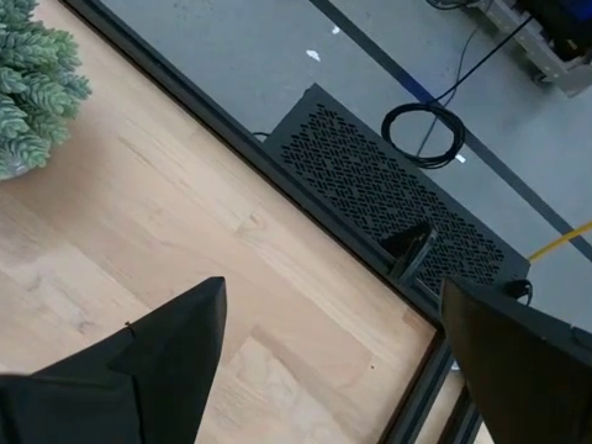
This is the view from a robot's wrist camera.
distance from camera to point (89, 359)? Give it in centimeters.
Roughly 6.3 centimeters.

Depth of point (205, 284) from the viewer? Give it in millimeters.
Roughly 101 millimeters.

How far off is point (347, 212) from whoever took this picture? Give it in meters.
Roughly 0.754 meters.

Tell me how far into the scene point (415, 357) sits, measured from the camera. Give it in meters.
Roughly 0.413 meters.

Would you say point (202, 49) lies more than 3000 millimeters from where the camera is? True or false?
False.

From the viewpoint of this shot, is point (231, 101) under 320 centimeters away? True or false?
True.

